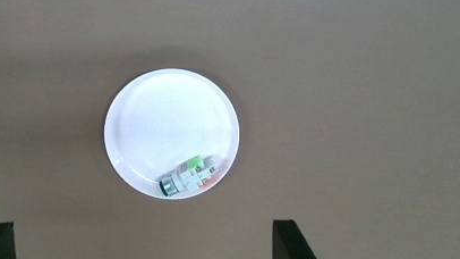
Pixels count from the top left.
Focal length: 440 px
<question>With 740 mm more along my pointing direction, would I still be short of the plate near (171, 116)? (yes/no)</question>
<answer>no</answer>
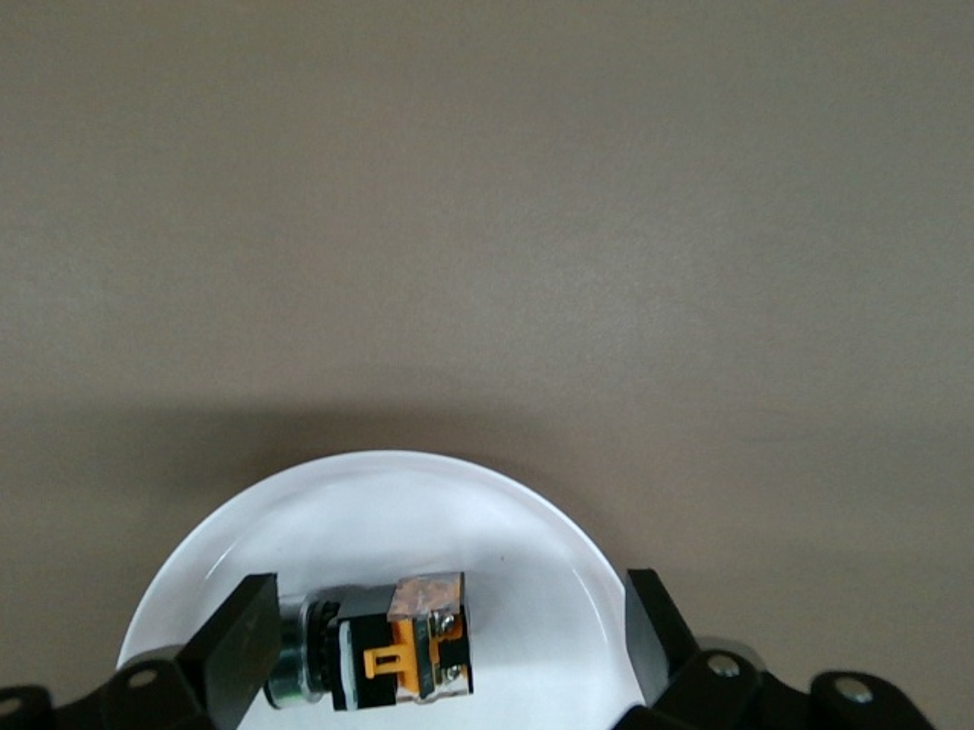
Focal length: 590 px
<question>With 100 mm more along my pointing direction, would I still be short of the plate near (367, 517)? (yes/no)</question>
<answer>no</answer>
